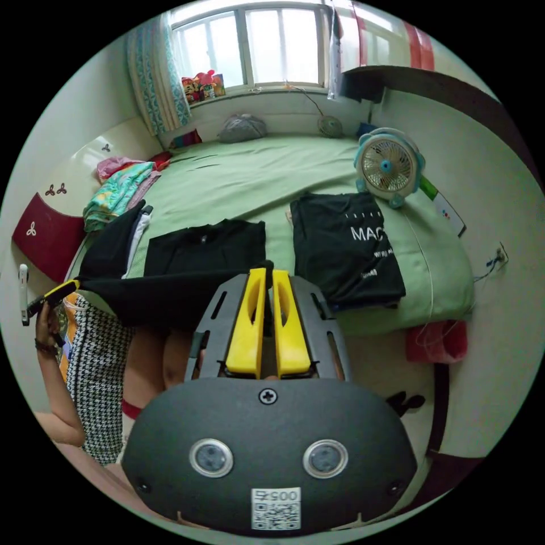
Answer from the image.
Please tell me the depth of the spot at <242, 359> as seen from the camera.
62 mm
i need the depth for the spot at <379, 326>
358 mm
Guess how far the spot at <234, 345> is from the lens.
67 mm
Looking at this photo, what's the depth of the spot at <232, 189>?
600 mm
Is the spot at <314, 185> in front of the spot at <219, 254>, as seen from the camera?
no
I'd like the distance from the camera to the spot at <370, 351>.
700 mm
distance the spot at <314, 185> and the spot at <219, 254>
434 mm
